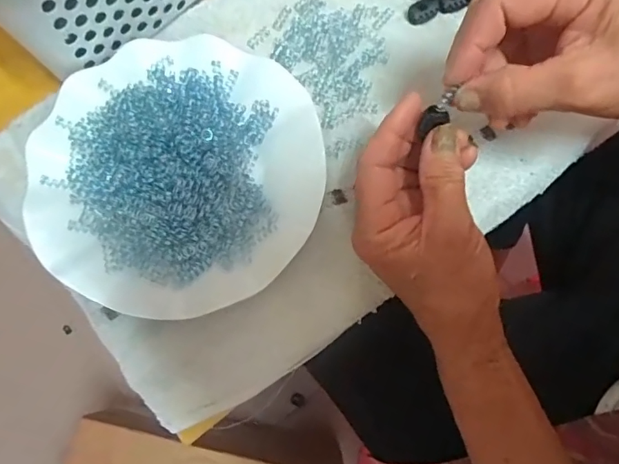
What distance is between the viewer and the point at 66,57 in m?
0.309

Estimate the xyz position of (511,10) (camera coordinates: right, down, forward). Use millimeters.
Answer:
(96, -106, 230)

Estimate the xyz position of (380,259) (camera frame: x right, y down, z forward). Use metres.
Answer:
(0.039, 0.015, 0.263)

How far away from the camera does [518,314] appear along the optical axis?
0.455m

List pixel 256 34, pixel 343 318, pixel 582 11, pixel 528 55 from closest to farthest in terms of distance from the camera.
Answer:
1. pixel 582 11
2. pixel 528 55
3. pixel 343 318
4. pixel 256 34

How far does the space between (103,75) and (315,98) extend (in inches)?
5.62

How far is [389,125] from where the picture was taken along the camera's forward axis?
0.875ft

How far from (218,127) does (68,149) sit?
9.7 cm

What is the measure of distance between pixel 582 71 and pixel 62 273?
29.8cm

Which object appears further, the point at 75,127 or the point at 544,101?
the point at 75,127

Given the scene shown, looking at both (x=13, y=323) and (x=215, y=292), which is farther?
(x=13, y=323)

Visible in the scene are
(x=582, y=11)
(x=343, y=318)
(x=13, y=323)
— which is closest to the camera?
(x=582, y=11)

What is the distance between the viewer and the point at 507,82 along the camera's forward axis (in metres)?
0.240

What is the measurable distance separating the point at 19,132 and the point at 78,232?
0.284ft

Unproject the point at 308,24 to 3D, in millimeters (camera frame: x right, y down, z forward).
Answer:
(-1, -152, 352)

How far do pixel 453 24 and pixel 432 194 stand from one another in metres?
0.173

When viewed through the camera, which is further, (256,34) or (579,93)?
(256,34)

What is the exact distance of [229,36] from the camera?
355 mm

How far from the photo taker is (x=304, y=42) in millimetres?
348

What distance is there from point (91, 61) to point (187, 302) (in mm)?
177

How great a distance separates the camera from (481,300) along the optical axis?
9.95 inches

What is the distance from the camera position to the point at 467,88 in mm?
257

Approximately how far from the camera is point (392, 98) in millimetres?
341
